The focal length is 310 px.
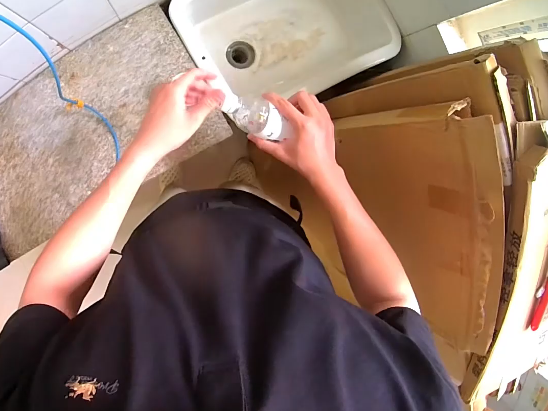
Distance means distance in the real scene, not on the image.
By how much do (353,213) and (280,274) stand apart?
0.20 metres

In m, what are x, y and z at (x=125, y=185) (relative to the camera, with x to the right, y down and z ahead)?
(-0.192, -0.026, 0.373)

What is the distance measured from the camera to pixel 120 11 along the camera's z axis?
0.56 m

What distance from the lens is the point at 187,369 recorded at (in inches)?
7.94

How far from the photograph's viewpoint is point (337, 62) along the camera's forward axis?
0.95 m

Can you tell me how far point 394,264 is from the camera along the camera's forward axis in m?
0.45

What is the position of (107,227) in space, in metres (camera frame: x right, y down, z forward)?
(-0.214, 0.029, 0.363)

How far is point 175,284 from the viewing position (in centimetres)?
29.3

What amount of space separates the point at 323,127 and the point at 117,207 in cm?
31.8

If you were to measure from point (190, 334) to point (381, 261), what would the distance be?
12.48 inches

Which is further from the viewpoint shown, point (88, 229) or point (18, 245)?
point (18, 245)

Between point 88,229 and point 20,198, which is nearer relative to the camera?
point 88,229

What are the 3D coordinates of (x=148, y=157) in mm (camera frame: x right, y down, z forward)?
(-161, -63, 379)

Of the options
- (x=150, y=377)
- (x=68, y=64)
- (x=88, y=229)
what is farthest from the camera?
(x=68, y=64)

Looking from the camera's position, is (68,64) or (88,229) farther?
(68,64)

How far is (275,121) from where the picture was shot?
461 mm

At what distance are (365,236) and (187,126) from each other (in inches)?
11.90

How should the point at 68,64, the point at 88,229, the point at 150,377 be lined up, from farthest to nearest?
the point at 68,64 → the point at 88,229 → the point at 150,377

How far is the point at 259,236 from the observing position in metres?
0.39

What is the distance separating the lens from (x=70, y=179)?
659mm

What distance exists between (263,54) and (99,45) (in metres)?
0.49

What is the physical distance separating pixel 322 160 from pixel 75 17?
0.57m

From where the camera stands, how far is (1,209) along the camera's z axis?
2.011ft
